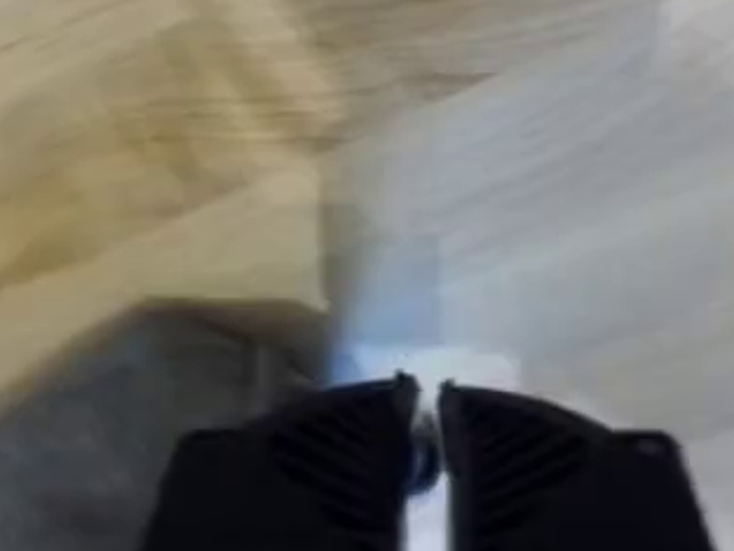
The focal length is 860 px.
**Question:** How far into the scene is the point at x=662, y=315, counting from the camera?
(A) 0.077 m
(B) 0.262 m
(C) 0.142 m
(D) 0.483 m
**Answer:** B

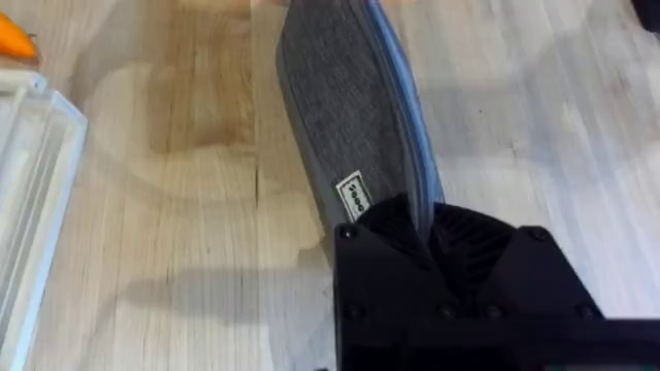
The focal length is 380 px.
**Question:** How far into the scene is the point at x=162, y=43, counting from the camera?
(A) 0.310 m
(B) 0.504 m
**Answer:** A

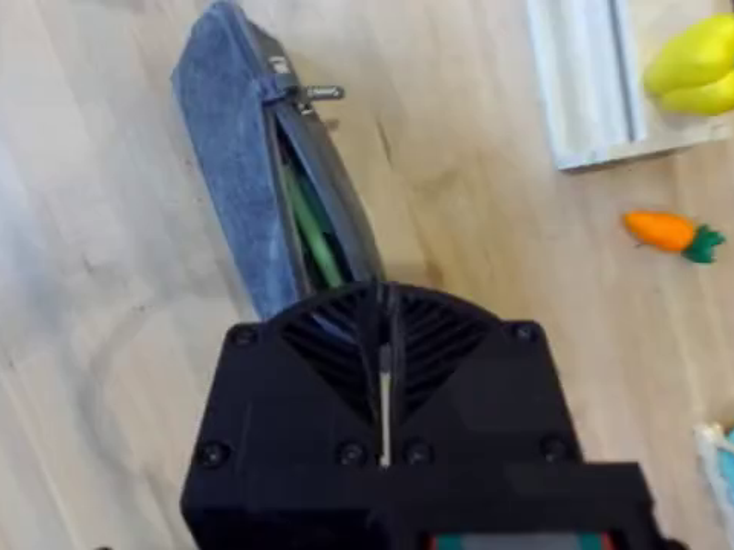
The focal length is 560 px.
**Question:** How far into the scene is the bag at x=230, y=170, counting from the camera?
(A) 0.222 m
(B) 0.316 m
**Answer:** B

